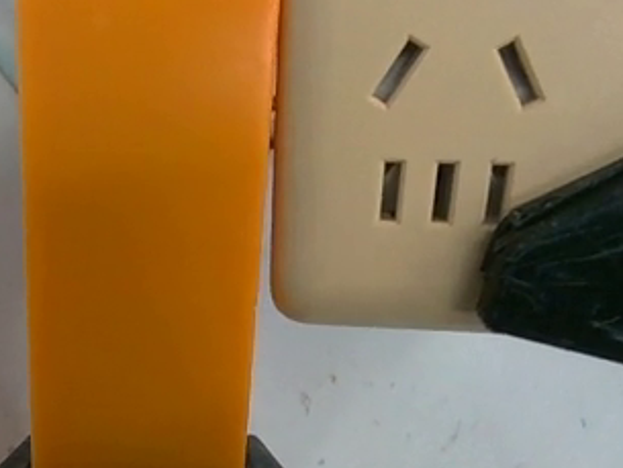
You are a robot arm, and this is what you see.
<question>How far back from the lens is the spot at pixel 368,231 in centimetres? No need to be exact. Tell me briefly.</question>
<answer>Around 10 centimetres.</answer>
<question>What's the distance from my viewpoint to the spot at pixel 182,375 in centimetres? No need to be exact. Tell me briefly.</question>
<answer>11 centimetres or so.</answer>
<question>Please report the distance between the lens and the spot at pixel 72,403. Answer in centimetres. No need to be exact. Answer in a sentence.</question>
<answer>It's roughly 10 centimetres from the lens.</answer>
